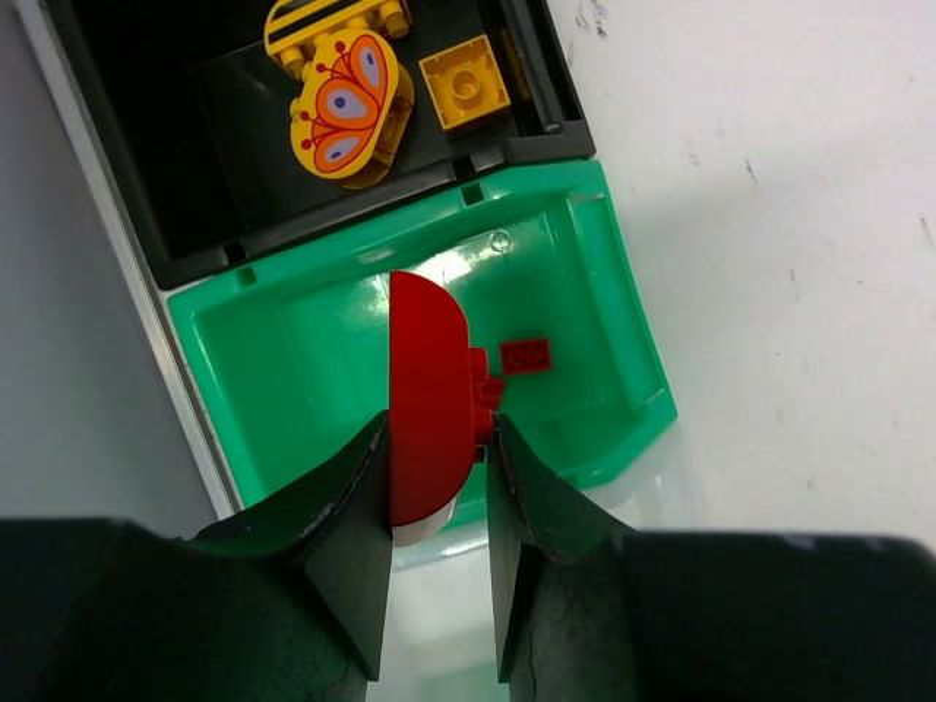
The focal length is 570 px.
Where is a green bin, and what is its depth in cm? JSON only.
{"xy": [278, 380], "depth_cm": 26.5}
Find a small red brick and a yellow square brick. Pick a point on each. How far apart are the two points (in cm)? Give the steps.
Small red brick: at (525, 356), depth ~ 27.5 cm
Yellow square brick: at (465, 81), depth ~ 25.5 cm
Gap across the image ~ 12.6 cm
Depth gap = 27.5 - 25.5 = 2.0 cm
Straight-line distance = sqrt(gap across the image**2 + depth gap**2) = sqrt(12.6**2 + 2.0**2) = 12.8 cm
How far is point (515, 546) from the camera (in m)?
0.07
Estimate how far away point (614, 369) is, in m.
0.25
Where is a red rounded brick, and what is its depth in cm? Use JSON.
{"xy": [430, 364], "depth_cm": 13.6}
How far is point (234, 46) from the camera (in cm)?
27.1
